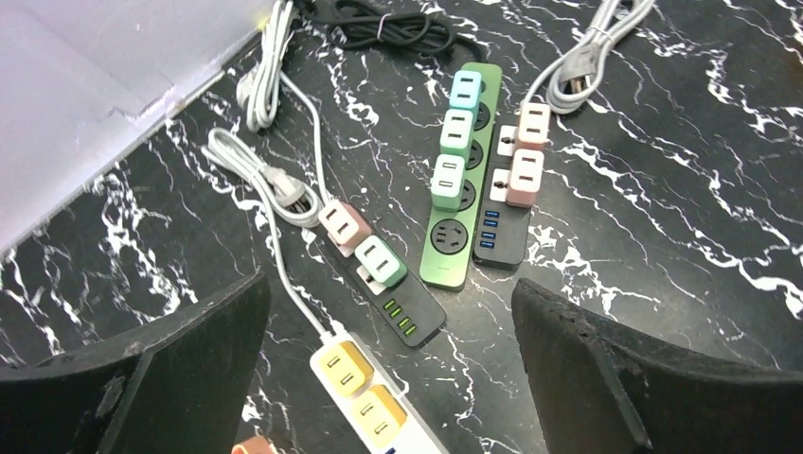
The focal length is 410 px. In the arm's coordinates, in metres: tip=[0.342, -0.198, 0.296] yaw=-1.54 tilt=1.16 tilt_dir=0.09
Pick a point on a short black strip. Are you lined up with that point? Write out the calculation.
Short black strip: pixel (405, 305)
Going straight down, the gripper lands at: (425, 321)
Offset right in the image ≈ -0.019 m
Offset up in the image ≈ 0.016 m
Image right, in the arm's axes = (cos(yaw), sin(yaw)) = (cos(-1.54), sin(-1.54)) = (0.031, -1.000)
Image up, in the arm's axes = (-sin(yaw), cos(yaw)) = (1.000, 0.031)
Move = offset right × image right + offset up × image up = -0.019 × (0.031, -1.000) + 0.016 × (1.000, 0.031) = (0.015, 0.019) m
New position = tip + move = (0.342, -0.198) + (0.015, 0.019) = (0.357, -0.179) m
Distance to move = √(0.015² + 0.019²) = 0.024 m
Lined up (within 0.02 m)? 0.024 ≥ 0.02, so no
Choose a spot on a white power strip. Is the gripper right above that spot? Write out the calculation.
White power strip: pixel (415, 437)
Going straight down, the gripper lands at: (425, 321)
Offset right in the image ≈ -0.012 m
Offset up in the image ≈ -0.101 m
Image right, in the arm's axes = (cos(yaw), sin(yaw)) = (cos(-1.54), sin(-1.54)) = (0.031, -1.000)
Image up, in the arm's axes = (-sin(yaw), cos(yaw)) = (1.000, 0.031)
Move = offset right × image right + offset up × image up = -0.012 × (0.031, -1.000) + (-0.101) × (1.000, 0.031) = (-0.101, 0.009) m
New position = tip + move = (0.342, -0.198) + (-0.101, 0.009) = (0.241, -0.189) m
Distance to move = √((-0.101)² + 0.009²) = 0.101 m
Lined up (within 0.02 m)? 0.101 ≥ 0.02, so no
